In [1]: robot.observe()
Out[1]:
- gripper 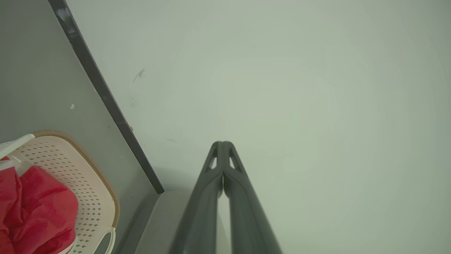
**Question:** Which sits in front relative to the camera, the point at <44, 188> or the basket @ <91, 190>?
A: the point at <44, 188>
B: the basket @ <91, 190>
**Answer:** A

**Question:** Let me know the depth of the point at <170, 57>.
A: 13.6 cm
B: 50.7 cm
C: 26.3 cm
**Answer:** B

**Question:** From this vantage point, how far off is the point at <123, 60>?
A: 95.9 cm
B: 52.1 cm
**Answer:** B

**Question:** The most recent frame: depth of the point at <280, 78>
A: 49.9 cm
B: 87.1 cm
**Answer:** A

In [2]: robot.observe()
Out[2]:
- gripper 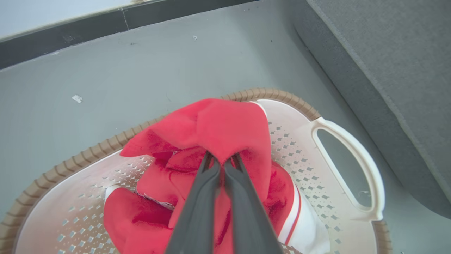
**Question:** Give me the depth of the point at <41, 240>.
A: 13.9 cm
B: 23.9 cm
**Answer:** A

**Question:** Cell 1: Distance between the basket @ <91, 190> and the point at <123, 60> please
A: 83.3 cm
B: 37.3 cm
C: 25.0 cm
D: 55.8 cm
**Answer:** B

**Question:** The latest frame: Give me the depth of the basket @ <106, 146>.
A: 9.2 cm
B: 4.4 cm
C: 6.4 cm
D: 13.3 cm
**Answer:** D

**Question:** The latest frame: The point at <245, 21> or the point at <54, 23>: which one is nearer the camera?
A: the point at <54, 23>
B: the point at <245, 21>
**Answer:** A

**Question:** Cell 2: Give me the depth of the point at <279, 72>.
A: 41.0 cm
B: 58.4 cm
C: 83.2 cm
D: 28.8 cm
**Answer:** A

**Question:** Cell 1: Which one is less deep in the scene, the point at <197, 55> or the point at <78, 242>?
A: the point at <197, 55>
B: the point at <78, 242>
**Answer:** B

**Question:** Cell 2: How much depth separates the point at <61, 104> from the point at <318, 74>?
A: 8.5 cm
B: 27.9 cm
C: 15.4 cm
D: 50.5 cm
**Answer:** C

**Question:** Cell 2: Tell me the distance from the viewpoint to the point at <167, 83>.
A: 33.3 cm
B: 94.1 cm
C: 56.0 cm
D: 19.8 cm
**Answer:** A

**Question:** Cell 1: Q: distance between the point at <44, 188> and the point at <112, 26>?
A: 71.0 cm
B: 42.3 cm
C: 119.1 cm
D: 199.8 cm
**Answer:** B

